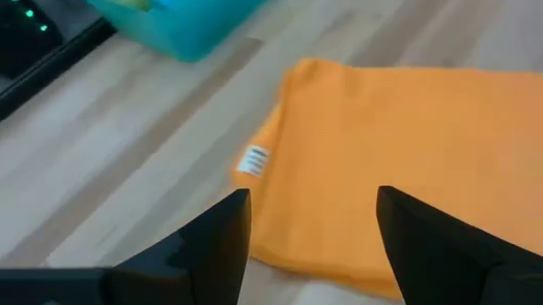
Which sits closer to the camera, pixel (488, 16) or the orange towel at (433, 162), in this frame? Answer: The orange towel at (433, 162)
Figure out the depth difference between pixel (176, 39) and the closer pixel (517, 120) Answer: 0.130 m
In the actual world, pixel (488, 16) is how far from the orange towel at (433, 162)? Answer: 0.168 m
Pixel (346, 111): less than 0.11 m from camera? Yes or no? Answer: No
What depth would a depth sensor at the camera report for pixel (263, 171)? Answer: 0.226 m
